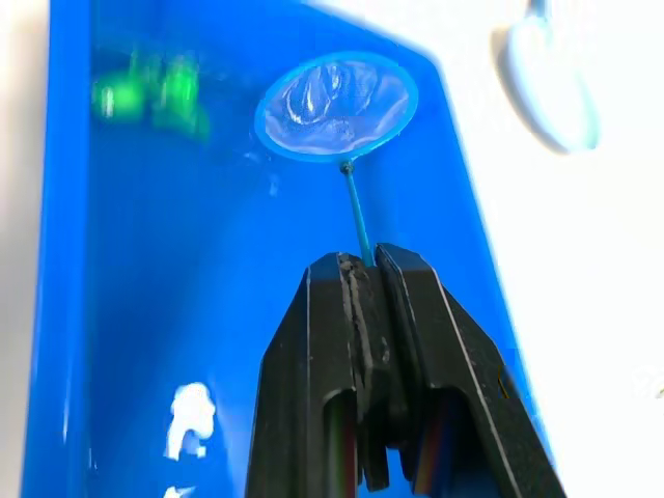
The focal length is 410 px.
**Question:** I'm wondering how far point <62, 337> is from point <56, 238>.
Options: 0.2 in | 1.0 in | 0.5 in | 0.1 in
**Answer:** 1.0 in

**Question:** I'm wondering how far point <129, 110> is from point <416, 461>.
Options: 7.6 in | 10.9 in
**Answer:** 7.6 in

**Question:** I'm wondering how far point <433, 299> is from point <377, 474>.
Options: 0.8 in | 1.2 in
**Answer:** 1.2 in

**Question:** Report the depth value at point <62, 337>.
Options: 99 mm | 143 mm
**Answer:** 99 mm

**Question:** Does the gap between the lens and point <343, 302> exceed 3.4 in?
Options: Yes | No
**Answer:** No

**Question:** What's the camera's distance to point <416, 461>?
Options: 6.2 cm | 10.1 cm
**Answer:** 6.2 cm

